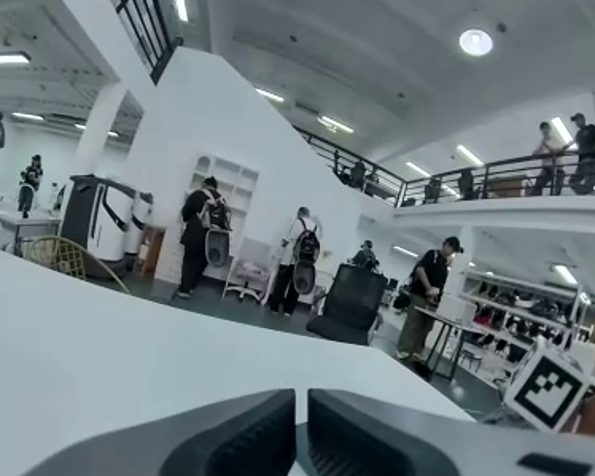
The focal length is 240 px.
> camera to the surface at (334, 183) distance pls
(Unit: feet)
14
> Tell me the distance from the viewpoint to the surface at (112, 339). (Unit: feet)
1
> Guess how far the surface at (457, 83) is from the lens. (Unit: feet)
16
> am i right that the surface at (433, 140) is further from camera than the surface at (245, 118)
Yes
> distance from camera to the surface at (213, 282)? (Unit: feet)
12
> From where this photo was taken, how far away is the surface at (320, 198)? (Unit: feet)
14
